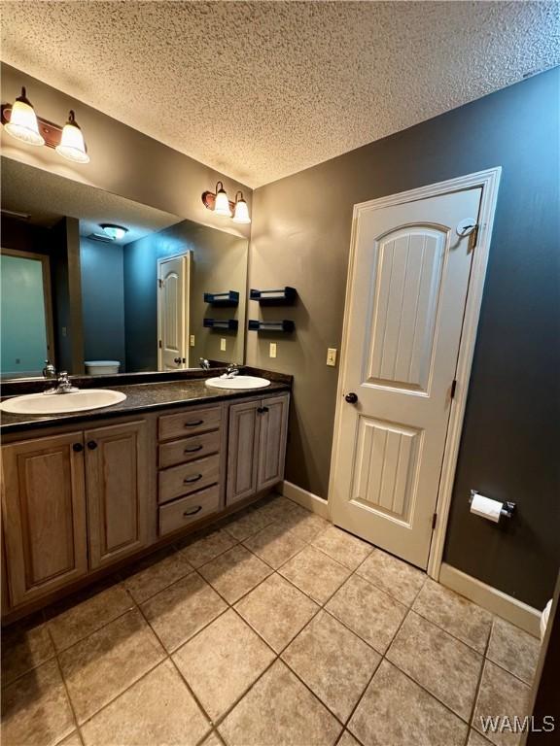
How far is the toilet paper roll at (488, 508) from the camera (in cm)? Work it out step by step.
Endpoints: (470, 502), (502, 514)
Actual size ≈ 16.2 cm
Size in the image = √((502 - 470)² + (514 - 502)²) = 34 px
Focal length ≈ 290 px
Distance = focal length × actual size / size in the image = 290 × 16.2 / 34 = 138.2 cm
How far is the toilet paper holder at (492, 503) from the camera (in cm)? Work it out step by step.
Endpoints: (469, 500), (514, 514)
Actual size ≈ 21.9 cm
Size in the image = √((514 - 469)² + (514 - 500)²) = 47 px
Distance = focal length × actual size / size in the image = 290 × 21.9 / 47 = 135.1 cm
